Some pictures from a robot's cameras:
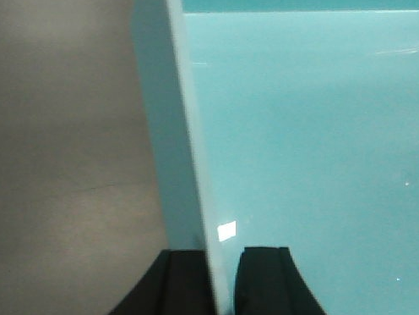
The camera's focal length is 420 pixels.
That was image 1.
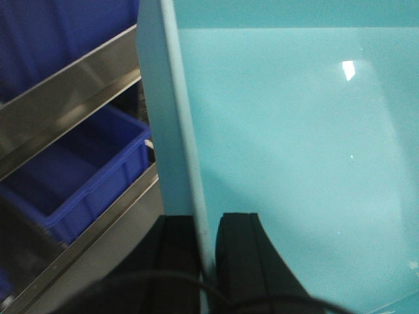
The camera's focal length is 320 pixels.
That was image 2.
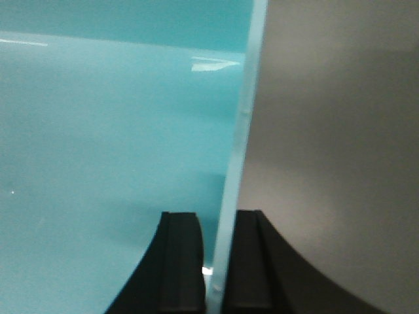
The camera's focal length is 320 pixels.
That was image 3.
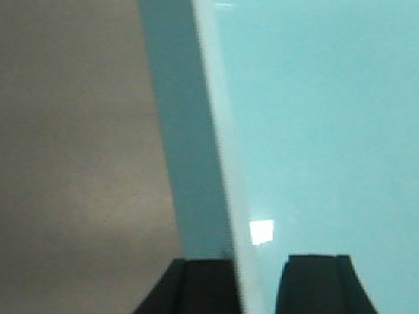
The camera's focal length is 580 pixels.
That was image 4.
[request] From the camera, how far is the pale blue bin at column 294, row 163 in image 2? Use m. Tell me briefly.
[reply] Depth: 0.223 metres.
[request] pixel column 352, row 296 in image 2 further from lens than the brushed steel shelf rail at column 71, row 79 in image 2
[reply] No.
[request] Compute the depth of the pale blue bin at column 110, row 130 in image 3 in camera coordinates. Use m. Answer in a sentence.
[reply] I'd say 0.202 metres.
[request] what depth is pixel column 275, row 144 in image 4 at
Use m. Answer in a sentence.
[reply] Its depth is about 0.195 metres.
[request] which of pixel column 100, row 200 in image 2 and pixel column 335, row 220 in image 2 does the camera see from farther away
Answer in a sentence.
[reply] Pixel column 100, row 200 in image 2 is more distant.
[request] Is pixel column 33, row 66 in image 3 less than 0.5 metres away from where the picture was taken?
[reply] Yes.
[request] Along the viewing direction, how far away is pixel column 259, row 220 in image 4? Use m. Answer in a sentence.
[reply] It's about 0.186 metres away.
